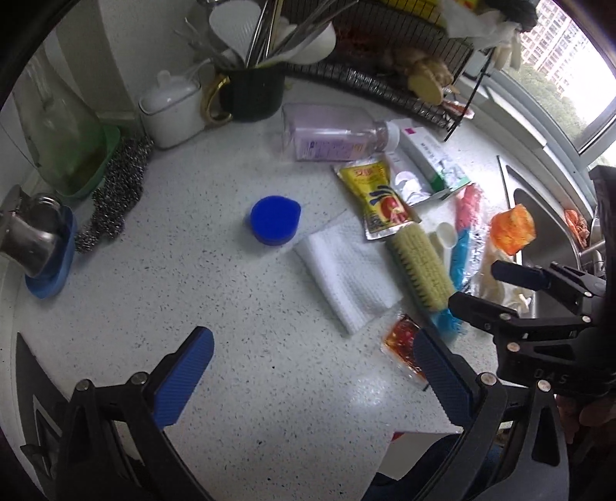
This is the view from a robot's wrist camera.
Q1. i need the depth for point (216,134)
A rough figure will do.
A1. About 24 cm.

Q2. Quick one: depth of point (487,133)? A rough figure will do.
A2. About 35 cm.

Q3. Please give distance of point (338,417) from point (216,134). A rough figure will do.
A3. About 33 cm.

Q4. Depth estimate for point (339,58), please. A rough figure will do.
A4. About 26 cm.

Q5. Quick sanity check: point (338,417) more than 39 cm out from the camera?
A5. No.

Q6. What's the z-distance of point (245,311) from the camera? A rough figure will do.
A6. About 18 cm.

